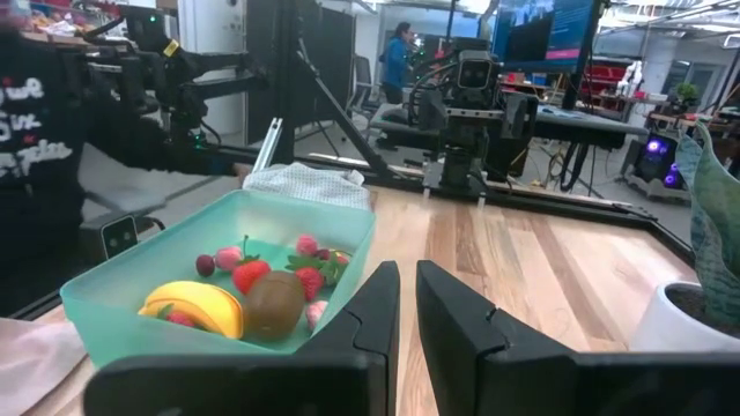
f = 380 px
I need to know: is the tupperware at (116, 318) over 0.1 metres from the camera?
Yep
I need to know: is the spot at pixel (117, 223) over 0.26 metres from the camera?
Yep
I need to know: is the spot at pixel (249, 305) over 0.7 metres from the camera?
Nope
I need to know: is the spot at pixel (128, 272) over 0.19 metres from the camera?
Yep
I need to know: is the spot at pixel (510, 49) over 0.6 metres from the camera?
Yep
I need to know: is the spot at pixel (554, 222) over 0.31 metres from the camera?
Yep
